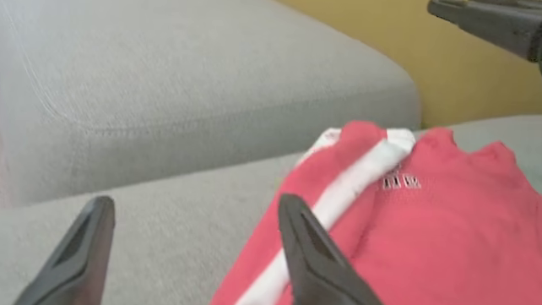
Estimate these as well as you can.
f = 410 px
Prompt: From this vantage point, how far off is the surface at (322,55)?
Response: 597 mm

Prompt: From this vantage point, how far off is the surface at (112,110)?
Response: 399 mm

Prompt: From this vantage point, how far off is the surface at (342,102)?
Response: 554 mm

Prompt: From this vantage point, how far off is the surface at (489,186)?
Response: 284 mm

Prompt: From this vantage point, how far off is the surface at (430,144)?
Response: 348 mm

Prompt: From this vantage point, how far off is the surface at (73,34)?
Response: 507 mm

